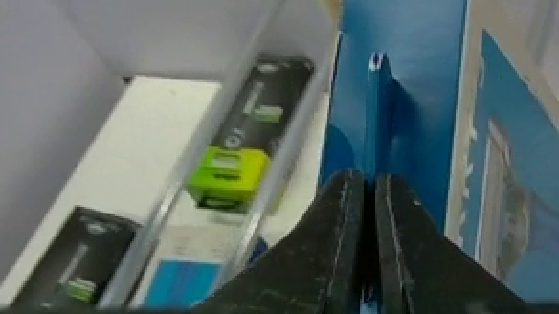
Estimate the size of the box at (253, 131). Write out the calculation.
Physical size: about 19.5 cm
Edge pixels: (209, 208), (295, 58)
Size in pixels = sqrt((295 - 209)^2 + (208 - 58)^2) = 173 px
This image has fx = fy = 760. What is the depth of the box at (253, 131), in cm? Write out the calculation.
Depth = focal length * physical size / size in pixels = 760 * 19.5 / 173 = 85.7 cm
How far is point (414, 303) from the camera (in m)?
0.08
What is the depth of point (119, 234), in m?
0.80
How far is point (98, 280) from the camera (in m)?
0.76
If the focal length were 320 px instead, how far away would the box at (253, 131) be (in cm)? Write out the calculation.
Depth = focal length * physical size / size in pixels = 320 * 19.5 / 173 = 36.1 cm
